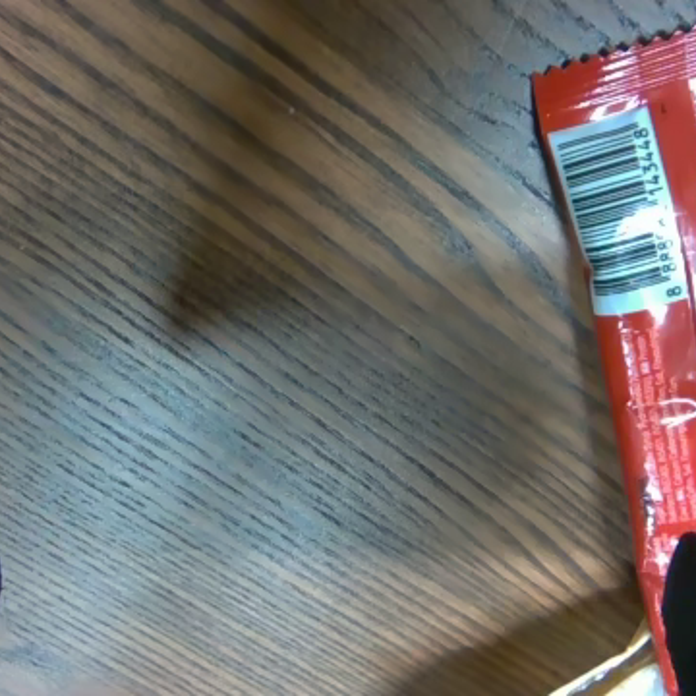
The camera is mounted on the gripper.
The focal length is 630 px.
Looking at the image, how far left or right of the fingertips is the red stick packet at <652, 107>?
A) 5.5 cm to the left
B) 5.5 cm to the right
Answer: B) 5.5 cm to the right
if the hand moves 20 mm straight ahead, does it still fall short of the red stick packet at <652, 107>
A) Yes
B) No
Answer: A) Yes
